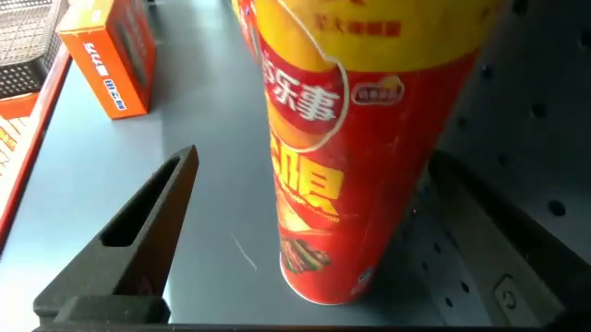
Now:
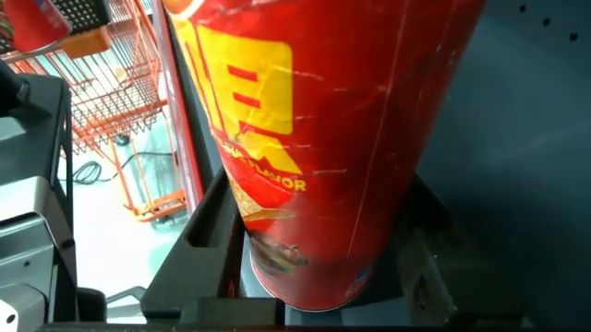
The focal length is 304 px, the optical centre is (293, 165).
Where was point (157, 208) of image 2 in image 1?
hidden
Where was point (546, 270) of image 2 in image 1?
out of view
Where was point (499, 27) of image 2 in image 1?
hidden
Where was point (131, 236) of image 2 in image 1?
hidden
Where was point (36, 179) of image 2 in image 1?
out of view
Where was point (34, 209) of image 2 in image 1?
out of view
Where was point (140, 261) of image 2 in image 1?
hidden
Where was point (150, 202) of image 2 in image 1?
hidden
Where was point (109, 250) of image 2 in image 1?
hidden
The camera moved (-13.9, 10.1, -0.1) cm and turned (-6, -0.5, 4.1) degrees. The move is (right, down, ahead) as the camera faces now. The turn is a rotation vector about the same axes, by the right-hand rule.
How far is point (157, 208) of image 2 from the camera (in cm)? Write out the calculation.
In image 1: hidden, so can't triangulate
Depth by eye ≈ 118.8 cm
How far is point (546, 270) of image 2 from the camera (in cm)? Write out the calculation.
In image 1: out of view, so can't triangulate
Depth by eye ≈ 17.4 cm
